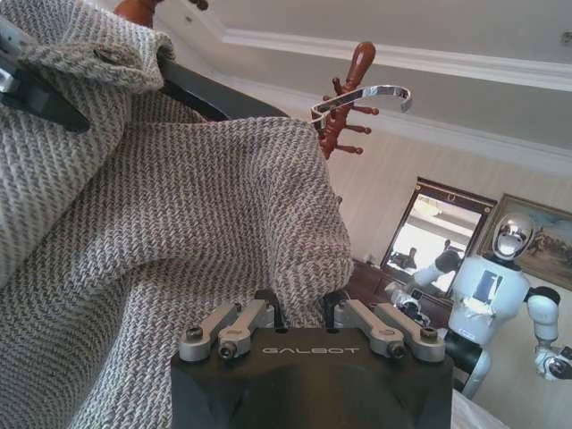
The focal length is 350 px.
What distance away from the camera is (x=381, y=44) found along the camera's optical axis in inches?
114.61

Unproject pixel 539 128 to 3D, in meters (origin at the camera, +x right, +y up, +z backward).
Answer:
(2.111, 0.732, -2.846)

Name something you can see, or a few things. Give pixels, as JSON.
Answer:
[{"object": "hanger", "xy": [215, 99]}, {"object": "jacket", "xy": [180, 232]}]

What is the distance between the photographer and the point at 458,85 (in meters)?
2.754

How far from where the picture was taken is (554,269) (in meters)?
2.870

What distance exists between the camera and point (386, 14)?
2528 mm

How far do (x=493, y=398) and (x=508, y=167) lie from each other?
6.628ft

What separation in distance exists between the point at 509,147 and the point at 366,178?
136.1cm

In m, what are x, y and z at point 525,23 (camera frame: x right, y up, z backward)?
(1.452, 1.158, -2.076)

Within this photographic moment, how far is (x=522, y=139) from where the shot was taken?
3.149 m

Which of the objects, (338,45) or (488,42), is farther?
(338,45)

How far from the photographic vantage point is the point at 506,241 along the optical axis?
1522 mm

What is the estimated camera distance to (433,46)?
8.645 feet

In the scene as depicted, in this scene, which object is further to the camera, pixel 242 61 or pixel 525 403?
pixel 242 61

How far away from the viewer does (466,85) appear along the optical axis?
2698mm

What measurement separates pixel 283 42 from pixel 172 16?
1.440 m

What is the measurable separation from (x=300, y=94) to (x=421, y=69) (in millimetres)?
2000

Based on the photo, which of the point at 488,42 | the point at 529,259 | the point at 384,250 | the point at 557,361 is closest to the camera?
the point at 557,361
